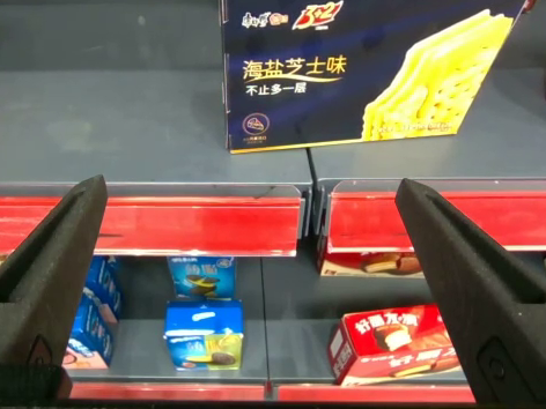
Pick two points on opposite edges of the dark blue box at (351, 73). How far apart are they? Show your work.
True size ~ 16.0 cm
Endpoints: (224, 73), (487, 73)
Apparent size = 487 - 224 = 263 px
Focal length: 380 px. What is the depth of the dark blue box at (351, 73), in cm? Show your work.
Depth = focal length * true size / apparent size = 380 * 16.0 / 263 = 23.1 cm
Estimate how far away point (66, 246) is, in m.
0.091
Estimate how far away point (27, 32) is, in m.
0.381
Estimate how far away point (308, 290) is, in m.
0.624
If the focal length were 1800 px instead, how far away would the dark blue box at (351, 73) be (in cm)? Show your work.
Depth = focal length * true size / apparent size = 1800 * 16.0 / 263 = 109.5 cm
